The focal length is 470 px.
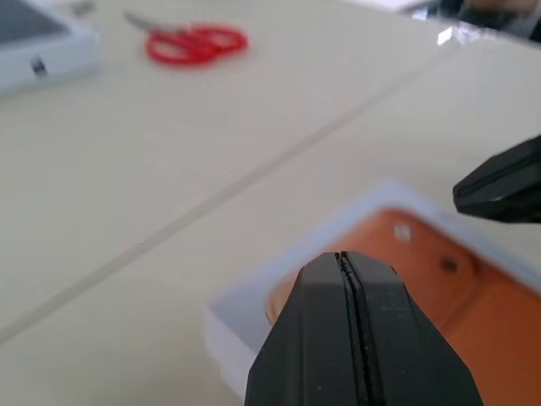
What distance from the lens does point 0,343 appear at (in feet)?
0.581

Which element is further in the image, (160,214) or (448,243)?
(160,214)

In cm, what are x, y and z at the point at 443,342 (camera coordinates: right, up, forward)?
(2.5, -2.0, 6.6)

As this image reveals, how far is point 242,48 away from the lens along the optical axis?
0.432 meters

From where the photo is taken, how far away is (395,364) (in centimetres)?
6.1

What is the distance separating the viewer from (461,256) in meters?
0.159

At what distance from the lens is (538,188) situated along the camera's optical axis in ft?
0.478

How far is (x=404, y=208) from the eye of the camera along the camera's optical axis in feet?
0.571

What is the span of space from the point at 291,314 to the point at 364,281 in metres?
0.014

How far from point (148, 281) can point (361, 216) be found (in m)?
0.096

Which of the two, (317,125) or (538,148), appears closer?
(538,148)

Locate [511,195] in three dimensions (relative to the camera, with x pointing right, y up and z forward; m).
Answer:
(0.080, 0.002, 0.151)

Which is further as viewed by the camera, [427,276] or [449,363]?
[427,276]

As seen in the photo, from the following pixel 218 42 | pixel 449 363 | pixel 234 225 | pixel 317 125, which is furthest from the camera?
pixel 218 42

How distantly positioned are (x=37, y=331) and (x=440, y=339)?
6.50 inches

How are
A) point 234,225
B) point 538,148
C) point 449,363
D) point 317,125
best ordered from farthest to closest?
point 317,125 > point 234,225 > point 538,148 > point 449,363

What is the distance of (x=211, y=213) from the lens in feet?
0.794

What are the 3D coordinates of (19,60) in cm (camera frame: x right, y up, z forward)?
(-17.9, 10.3, 34.8)

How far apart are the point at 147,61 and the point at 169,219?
217mm

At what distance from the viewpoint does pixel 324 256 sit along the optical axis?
0.300 feet

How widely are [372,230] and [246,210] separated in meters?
0.092

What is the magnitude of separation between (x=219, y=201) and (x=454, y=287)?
13.6 cm

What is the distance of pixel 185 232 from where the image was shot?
230mm
